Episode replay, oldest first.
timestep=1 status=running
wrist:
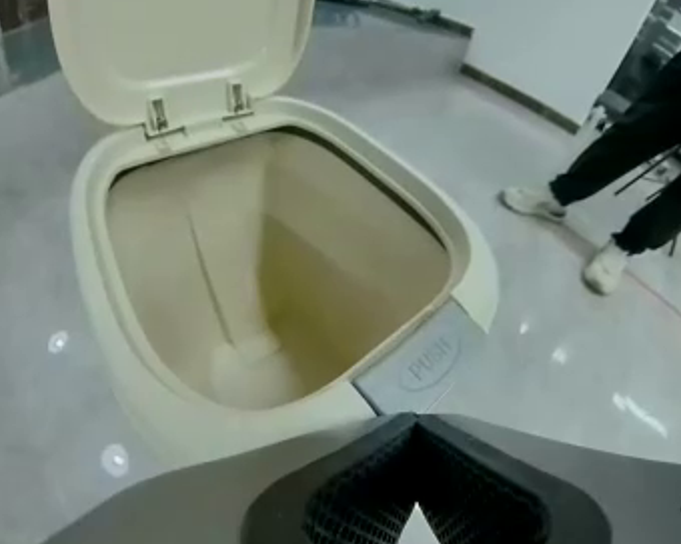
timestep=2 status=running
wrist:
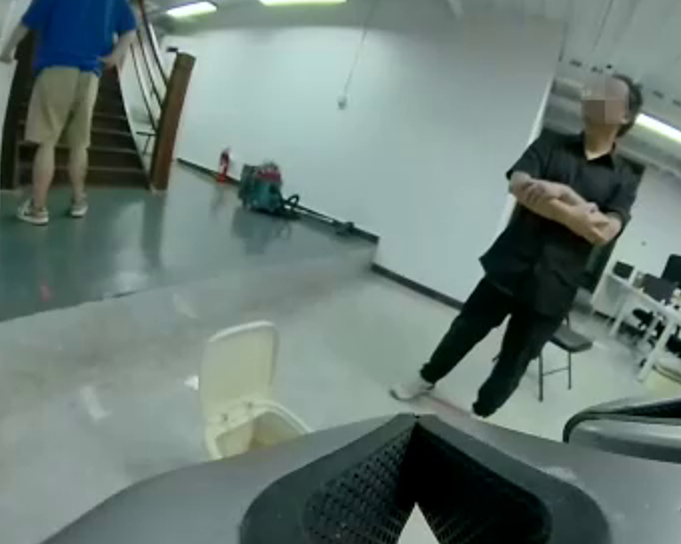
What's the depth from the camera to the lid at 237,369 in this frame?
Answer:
Approximately 59.9 cm
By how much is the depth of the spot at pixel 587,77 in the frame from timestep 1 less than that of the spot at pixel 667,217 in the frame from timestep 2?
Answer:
146.7 cm
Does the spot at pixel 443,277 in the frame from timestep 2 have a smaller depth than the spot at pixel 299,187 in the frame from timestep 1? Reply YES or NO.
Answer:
NO
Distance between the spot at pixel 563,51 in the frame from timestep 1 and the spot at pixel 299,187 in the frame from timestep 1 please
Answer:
Approximately 227.1 cm
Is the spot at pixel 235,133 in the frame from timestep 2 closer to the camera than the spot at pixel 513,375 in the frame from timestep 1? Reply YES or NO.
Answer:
NO
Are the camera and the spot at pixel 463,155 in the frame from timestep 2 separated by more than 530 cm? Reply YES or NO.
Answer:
NO
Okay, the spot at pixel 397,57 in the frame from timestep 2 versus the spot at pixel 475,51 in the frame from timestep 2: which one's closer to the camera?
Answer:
The spot at pixel 475,51 in the frame from timestep 2
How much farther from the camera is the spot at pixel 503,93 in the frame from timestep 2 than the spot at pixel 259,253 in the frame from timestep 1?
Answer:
171.3 cm
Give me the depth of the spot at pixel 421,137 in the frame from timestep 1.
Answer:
Approximately 108.8 cm
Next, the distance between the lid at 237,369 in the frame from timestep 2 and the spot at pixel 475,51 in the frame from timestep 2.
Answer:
Approximately 297.9 cm
